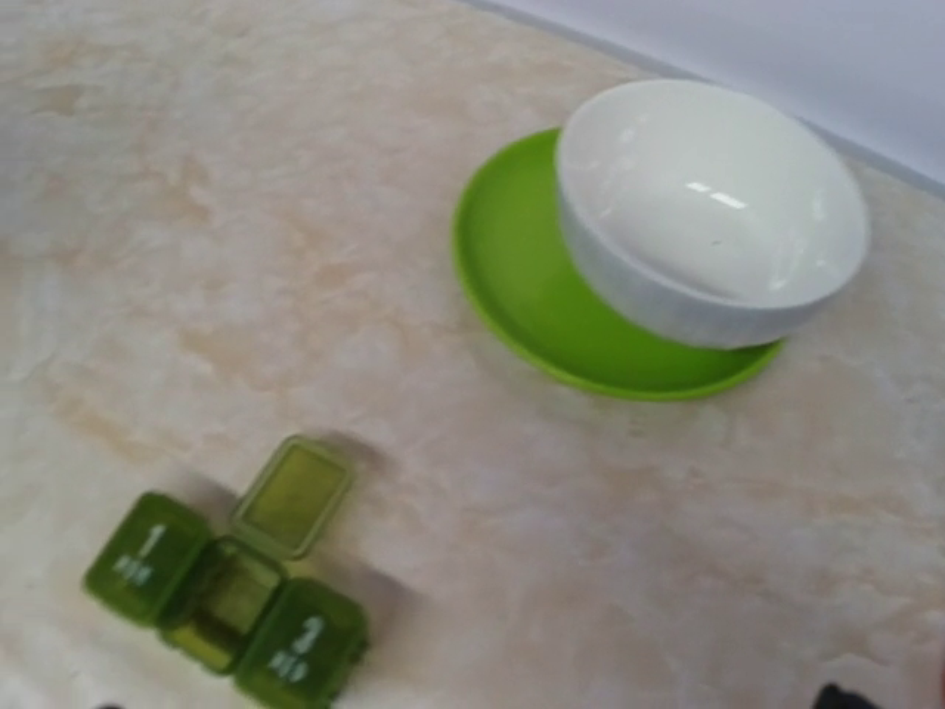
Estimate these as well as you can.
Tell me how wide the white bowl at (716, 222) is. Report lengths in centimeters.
11.4 centimeters.

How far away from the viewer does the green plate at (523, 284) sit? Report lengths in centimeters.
31.4 centimeters.

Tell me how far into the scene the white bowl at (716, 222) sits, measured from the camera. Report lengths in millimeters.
310 millimeters.

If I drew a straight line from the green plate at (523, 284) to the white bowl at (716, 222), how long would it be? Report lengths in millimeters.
88 millimeters.

